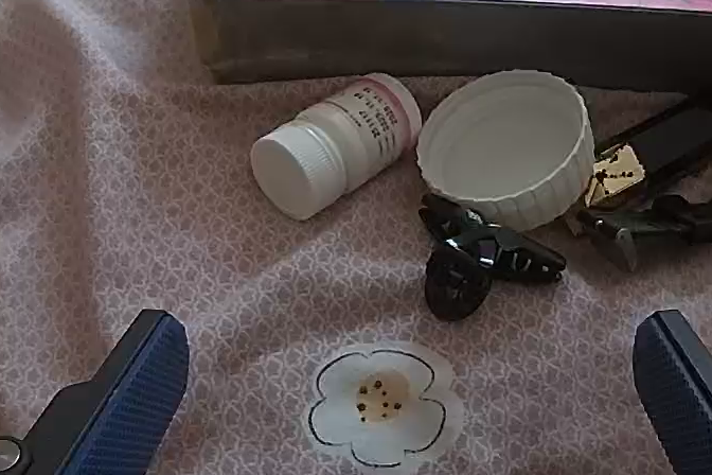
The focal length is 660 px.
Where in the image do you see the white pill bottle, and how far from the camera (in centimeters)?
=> (333, 147), 17.4 cm
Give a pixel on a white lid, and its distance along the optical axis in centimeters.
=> (508, 147), 18.1 cm
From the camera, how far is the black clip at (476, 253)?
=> ~16.1 cm
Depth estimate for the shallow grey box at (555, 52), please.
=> ~20.4 cm
